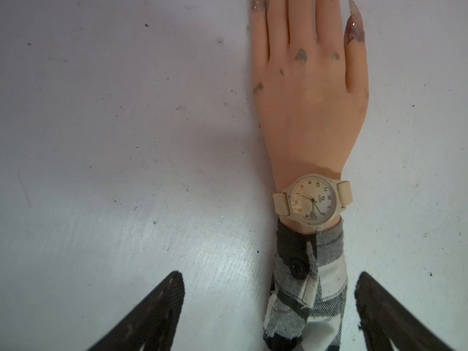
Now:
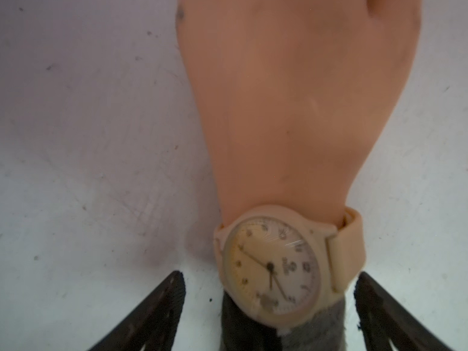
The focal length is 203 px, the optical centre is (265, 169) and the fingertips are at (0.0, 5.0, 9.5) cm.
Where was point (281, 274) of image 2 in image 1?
[318, 202]
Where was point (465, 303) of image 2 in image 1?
[412, 254]
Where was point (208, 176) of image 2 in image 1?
[259, 171]
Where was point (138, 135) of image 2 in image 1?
[222, 146]
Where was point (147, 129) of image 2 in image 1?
[227, 143]
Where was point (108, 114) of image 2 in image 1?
[206, 134]
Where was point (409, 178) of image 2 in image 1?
[371, 171]
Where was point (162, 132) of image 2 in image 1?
[235, 144]
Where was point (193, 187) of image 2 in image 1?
[250, 177]
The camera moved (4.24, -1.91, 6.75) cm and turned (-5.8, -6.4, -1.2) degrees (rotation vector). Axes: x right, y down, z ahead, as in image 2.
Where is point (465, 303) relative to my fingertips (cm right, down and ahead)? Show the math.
Same point in image 1: (412, 254)
Lens distortion: small
Corrected for the turn = (412, 254) rotated by (5.8, 6.4, 1.2) degrees = (441, 241)
Disparity in y = 241 - 303 = -62 px
Pixels from centre = 241 - 169 = 72 px
Depth = (focal length * move down - pixels from centre * move ahead) / disparity = (203 * (-1.91) - 72 * 6.75) / (-62) = (-387.73 - 486) / (-62) = -873.73 / (-62) = 14.1 cm
Right of the camera: about 14.0 cm
Down from the camera: about 8.8 cm
From the fingertips = (right, down, depth) - fingertips = (14.0, 8.8, 14.1) - (0.0, 5.0, 9.5) = (14.0, 3.8, 4.6) cm
Between the fingers? no
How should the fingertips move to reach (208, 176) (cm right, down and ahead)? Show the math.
Same point in image 1: (259, 171)
Lens distortion: small
Corrected for the turn = (259, 171) rotated by (5.8, 6.4, 1.2) degrees = (282, 150)
Disparity in x = 282 - 208 = 74 px
Pixels from centre = 282 - 265 = 17 px
Depth = (focal length * move right - pixels from centre * move ahead) / disparity = (203 * 4.24 - 17 * 6.75) / 74 = (860.72 - 114.75) / 74 = 745.97 / 74 = 10.1 cm
Right of the camera = (x - centre x) * depth / focal length = (208 - 265) * 10.1 / 203 = -2.8 cm
Down from the camera = (y - centre y) * depth / focal length = (176 - 169) * 10.1 / 203 = 0.3 cm
From the fingertips = (right, down, depth) - fingertips = (-2.8, 0.3, 10.1) - (0.0, 5.0, 9.5) = (-2.8, -4.7, 0.6) cm
Between the fingers? no
